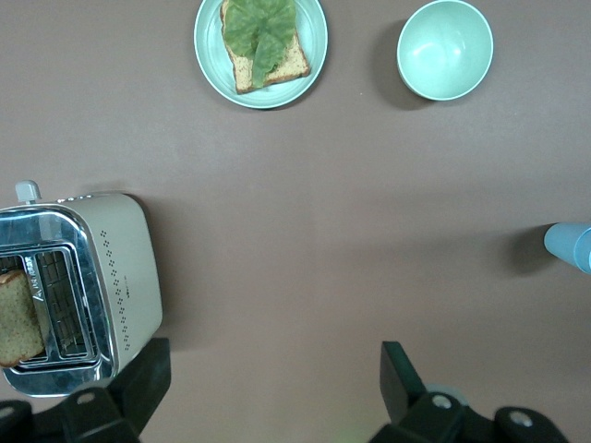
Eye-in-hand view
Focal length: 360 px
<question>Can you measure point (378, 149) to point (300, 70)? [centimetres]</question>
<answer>17 centimetres</answer>
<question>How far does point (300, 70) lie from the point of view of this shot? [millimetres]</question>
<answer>536 millimetres</answer>
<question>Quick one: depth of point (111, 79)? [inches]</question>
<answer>22 inches</answer>
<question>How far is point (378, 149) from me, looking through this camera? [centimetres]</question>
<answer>57 centimetres</answer>
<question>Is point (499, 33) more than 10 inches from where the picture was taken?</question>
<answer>Yes</answer>
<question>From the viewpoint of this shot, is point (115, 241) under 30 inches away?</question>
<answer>Yes</answer>
